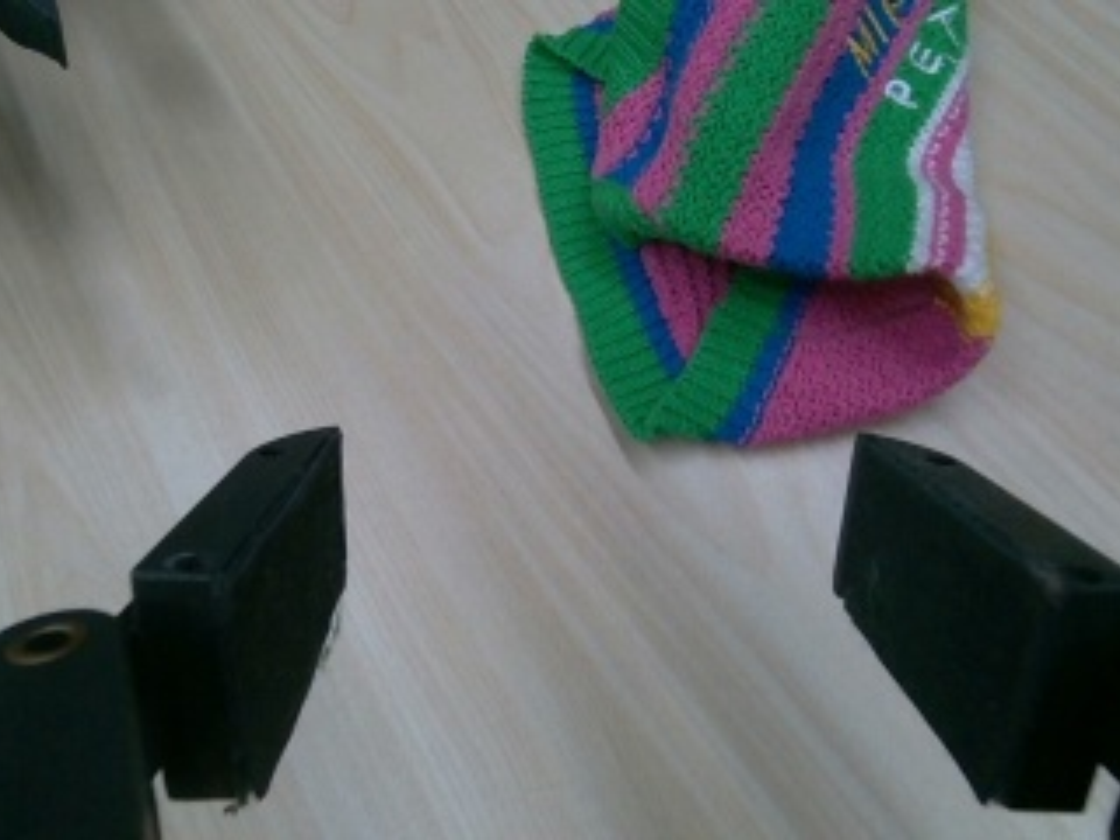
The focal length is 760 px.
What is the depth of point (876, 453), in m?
0.09
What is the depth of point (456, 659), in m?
0.20
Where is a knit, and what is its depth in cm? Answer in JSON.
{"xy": [747, 127], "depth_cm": 20.4}
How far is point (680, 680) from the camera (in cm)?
19.0
